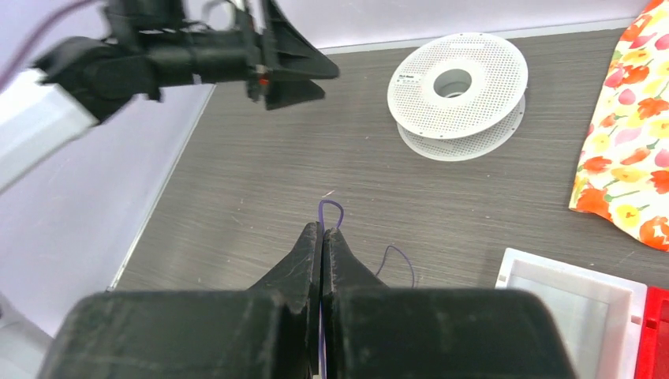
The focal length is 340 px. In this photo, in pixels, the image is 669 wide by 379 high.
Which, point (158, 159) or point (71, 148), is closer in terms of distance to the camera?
point (71, 148)

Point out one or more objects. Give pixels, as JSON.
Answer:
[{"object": "thin dark thread-like cable", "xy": [325, 201]}]

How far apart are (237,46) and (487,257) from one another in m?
0.402

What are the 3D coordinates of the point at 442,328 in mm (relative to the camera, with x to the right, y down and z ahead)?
(11, 13, 33)

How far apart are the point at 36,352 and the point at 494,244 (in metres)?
0.558

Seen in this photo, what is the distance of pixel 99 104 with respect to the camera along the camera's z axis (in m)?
0.317

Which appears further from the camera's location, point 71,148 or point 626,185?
point 71,148

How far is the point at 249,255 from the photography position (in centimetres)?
61.1

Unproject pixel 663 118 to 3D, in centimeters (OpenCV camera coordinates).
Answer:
(41.9, -9.5, 42.4)

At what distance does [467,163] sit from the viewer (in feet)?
1.700

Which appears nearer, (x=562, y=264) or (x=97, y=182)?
(x=562, y=264)

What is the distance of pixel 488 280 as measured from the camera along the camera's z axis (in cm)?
43.8

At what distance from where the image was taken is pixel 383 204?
0.545 meters

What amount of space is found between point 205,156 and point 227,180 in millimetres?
110

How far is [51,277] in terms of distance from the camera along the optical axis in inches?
27.26

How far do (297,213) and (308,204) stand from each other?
24 millimetres

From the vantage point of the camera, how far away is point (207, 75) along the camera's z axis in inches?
14.60

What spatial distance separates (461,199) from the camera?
0.498 m
